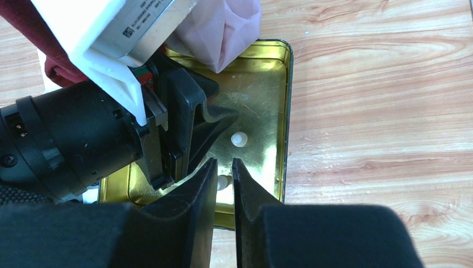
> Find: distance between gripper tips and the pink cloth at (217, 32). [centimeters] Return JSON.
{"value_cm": 8.9}
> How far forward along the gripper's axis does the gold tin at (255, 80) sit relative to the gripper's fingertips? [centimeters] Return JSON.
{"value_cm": 12.8}
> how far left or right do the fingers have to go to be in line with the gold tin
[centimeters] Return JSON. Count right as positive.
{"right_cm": 2.8}
